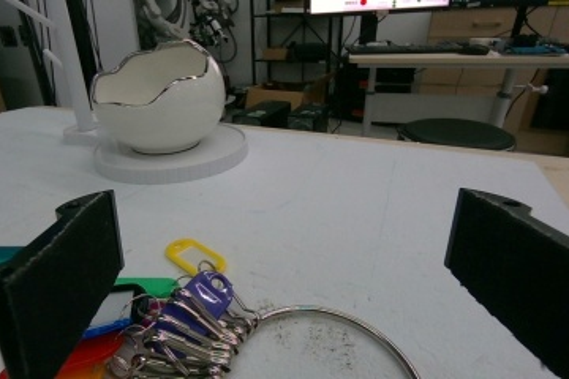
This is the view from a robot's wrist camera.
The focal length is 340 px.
Query: teleop here, will the bowl at [158, 97] fit between the pads at 20 cm open? Return a boolean.
Result: True
